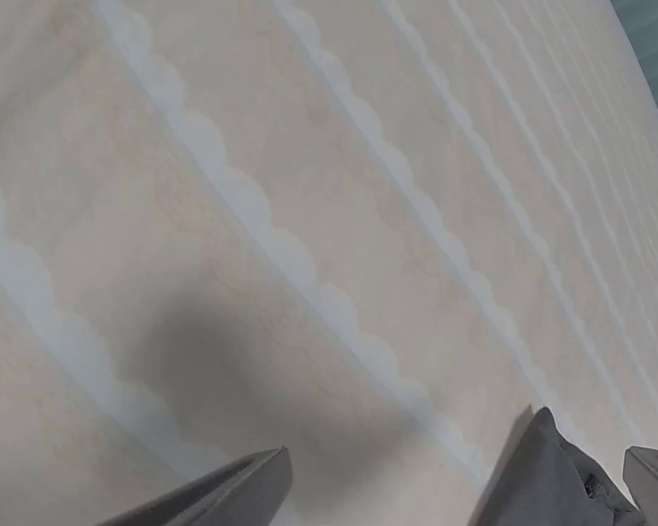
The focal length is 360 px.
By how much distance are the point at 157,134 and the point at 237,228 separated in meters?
0.05

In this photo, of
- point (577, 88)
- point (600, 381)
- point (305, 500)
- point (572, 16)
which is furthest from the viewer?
point (572, 16)

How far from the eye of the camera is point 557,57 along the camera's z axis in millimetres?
329

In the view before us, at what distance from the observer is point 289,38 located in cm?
16.5

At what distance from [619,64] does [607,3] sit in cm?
35.8

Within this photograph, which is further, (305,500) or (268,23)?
(268,23)

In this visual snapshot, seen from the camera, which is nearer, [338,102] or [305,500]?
[305,500]

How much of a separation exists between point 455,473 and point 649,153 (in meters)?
0.74

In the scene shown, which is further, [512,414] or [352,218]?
[512,414]

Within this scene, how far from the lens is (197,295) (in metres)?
0.13

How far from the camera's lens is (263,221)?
0.15 m

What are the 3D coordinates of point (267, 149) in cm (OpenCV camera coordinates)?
(-2.7, -4.6, 15.2)

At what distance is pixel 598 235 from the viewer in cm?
29.7

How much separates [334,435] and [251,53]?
165 mm

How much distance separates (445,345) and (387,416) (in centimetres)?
4.9

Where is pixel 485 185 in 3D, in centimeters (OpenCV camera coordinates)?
(9.7, -5.1, 21.6)

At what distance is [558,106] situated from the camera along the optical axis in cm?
30.1

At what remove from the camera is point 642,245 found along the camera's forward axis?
382 mm

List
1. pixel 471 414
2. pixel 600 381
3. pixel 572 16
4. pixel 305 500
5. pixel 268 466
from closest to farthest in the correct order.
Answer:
1. pixel 268 466
2. pixel 305 500
3. pixel 471 414
4. pixel 600 381
5. pixel 572 16

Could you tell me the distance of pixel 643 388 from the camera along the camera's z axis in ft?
1.01

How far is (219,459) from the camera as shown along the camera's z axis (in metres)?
0.12

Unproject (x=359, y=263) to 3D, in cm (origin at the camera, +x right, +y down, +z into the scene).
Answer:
(1.3, 0.0, 16.3)

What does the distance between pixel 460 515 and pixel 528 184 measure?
230 mm
